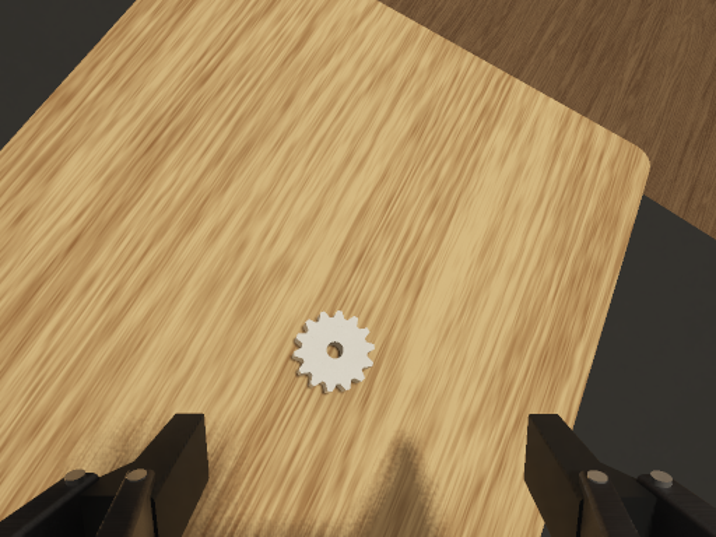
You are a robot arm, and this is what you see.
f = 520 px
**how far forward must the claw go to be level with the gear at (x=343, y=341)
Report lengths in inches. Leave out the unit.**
3.9

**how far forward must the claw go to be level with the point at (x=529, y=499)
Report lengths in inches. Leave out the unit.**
3.5

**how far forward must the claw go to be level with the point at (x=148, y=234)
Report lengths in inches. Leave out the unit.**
4.6

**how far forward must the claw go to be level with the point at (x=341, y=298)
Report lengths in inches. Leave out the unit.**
4.8

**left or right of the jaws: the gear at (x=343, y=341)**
left

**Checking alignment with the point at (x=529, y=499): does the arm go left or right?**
right

